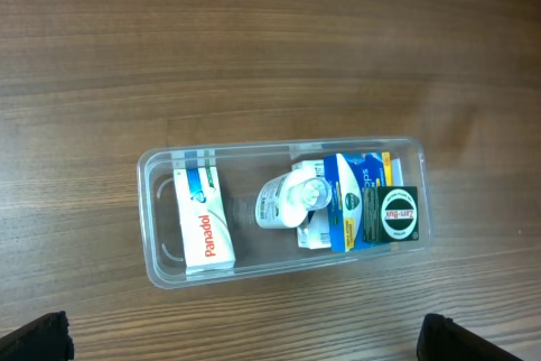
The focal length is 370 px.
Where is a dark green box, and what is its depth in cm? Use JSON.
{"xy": [391, 201], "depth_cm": 39.5}
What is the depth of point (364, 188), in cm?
40.6
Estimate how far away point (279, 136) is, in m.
0.479
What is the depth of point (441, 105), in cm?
54.8
